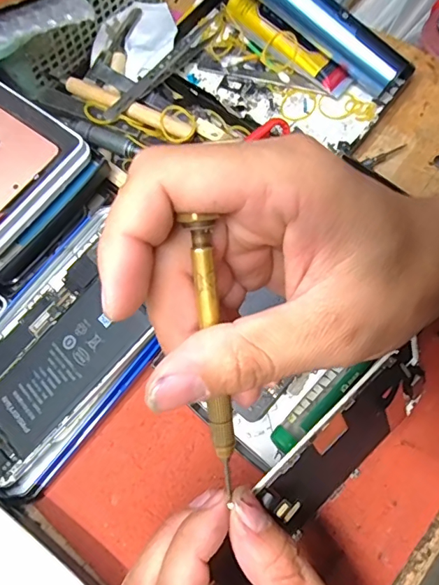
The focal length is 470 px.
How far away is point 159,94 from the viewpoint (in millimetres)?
346

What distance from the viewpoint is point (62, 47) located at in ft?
1.144

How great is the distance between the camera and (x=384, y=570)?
0.787 ft

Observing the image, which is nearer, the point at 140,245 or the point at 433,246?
the point at 140,245

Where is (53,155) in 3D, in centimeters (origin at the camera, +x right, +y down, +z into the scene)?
(-10.2, -8.4, 28.6)

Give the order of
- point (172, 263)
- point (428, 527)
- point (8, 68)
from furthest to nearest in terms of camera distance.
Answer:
point (8, 68) > point (428, 527) > point (172, 263)

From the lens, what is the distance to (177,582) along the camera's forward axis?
0.161m

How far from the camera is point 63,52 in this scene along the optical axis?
0.353m

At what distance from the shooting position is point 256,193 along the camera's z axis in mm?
134

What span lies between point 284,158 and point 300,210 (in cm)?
1.6

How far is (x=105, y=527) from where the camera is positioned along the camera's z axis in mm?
260

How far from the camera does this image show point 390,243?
146 mm

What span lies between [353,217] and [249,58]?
0.277 m

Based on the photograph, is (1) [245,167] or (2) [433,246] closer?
(1) [245,167]

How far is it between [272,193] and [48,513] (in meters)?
0.232

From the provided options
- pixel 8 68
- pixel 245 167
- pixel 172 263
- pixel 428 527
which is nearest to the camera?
pixel 245 167

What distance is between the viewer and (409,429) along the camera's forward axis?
0.263m

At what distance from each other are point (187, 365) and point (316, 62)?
299mm

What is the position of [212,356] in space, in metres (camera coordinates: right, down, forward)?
(-0.002, 0.019, 0.139)

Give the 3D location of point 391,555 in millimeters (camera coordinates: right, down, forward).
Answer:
(90, 137, 242)

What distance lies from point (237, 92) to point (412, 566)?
13.11 inches

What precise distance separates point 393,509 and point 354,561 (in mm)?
34

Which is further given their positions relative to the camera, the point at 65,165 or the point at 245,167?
the point at 65,165
